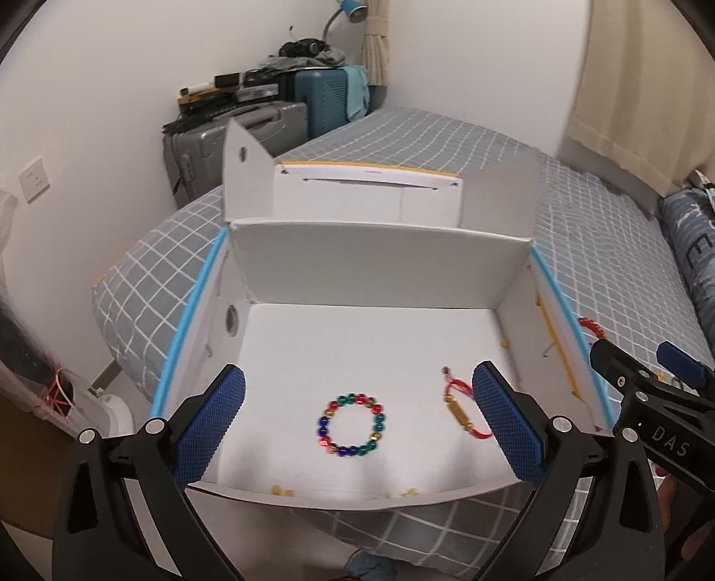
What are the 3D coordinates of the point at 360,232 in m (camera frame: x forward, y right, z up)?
(0.272, 0.002, 0.056)

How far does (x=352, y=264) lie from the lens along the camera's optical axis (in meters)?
0.30

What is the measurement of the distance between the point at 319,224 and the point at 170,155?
2.438 feet

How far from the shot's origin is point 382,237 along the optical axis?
0.28 m

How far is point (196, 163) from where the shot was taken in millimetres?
611

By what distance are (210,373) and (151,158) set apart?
82.1 cm

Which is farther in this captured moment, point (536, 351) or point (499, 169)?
point (499, 169)

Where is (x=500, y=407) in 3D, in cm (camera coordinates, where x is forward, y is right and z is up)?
(8.3, 4.9, -4.1)

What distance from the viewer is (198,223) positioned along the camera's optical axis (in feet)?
1.46

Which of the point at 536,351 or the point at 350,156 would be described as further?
the point at 350,156

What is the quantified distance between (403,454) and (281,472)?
0.12 metres

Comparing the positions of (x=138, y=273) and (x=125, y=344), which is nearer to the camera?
(x=125, y=344)

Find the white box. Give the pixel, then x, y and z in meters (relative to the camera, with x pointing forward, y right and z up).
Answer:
[360, 338], at (0.320, 0.003, -0.055)

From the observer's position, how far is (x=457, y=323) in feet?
1.13

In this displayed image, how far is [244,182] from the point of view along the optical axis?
0.30 metres

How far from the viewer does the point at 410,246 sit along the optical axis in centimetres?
28.4

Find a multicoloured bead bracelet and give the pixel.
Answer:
(352, 424)

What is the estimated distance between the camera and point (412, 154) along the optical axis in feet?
2.66

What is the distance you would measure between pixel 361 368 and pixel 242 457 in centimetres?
15.6
